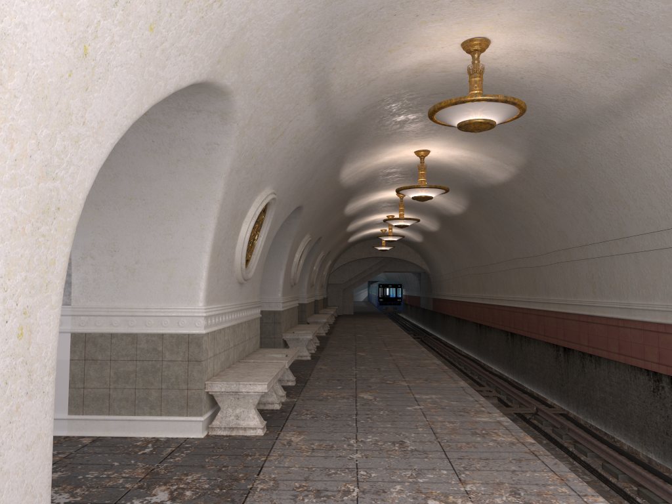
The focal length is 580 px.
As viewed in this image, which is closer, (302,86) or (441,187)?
(302,86)

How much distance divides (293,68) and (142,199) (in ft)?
6.10

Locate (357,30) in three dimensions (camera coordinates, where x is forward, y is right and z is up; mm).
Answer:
(5118, 193, 1948)

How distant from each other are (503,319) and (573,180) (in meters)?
7.86

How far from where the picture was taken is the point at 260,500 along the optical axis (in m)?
3.87

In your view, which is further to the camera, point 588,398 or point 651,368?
point 588,398

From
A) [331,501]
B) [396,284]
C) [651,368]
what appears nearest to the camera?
[331,501]

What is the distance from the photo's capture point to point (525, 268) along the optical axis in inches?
540

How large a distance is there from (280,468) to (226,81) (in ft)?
9.68

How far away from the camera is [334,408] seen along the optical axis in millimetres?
6854

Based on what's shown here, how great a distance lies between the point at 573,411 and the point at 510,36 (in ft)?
26.3

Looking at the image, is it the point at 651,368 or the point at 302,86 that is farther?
the point at 651,368

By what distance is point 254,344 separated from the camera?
8431 millimetres

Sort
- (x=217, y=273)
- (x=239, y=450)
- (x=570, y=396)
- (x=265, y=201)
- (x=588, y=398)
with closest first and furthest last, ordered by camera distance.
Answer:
(x=239, y=450) < (x=217, y=273) < (x=265, y=201) < (x=588, y=398) < (x=570, y=396)

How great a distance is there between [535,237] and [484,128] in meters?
6.87

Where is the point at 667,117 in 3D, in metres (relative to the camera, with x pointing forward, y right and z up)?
(6.12, 3.48, 1.42)

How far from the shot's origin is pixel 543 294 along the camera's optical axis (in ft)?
41.7

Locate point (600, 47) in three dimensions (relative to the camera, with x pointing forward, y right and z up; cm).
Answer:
(574, 261, 202)

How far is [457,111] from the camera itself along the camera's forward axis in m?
5.88

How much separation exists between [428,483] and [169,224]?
3.25 metres

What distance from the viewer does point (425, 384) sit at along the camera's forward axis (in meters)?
8.65

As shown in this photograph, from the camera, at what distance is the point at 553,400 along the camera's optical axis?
12.4 meters

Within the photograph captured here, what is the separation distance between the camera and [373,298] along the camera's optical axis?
5409 cm
